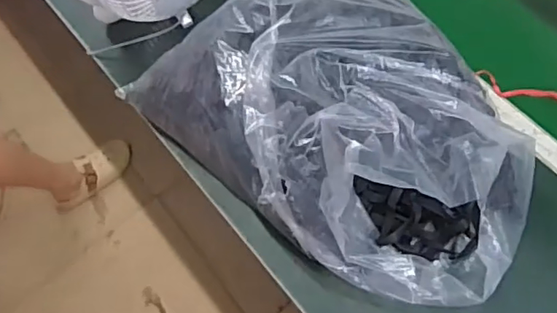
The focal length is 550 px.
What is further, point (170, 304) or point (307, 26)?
point (170, 304)

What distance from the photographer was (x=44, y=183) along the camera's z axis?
159.7 centimetres

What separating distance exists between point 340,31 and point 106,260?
113.7cm

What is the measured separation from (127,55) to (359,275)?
0.55 m

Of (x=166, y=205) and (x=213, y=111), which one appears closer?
(x=213, y=111)

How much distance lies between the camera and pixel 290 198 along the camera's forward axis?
2.258 feet

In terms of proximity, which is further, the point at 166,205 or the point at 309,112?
the point at 166,205

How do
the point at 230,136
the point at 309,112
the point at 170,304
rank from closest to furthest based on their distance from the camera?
the point at 309,112
the point at 230,136
the point at 170,304

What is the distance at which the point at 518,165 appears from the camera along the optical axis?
27.46 inches

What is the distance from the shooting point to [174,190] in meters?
1.66

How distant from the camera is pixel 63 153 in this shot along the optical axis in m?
2.07

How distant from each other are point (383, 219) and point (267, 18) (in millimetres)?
322

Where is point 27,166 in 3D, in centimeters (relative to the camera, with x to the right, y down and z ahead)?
(-64.0, 2.3, 152.2)

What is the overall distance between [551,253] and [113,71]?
0.76 m

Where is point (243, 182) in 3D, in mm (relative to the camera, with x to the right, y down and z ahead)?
(-46, 35, 782)

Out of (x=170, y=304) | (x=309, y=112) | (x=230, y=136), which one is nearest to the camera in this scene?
(x=309, y=112)

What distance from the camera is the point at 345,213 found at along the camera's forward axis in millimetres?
723

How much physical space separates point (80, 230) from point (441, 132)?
1261 millimetres

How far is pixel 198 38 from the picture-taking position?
822mm

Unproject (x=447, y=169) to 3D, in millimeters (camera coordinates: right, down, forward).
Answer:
(214, 17, 678)

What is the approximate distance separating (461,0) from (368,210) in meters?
0.60

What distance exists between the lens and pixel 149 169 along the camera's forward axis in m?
1.68

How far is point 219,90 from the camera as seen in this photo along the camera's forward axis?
0.79 meters
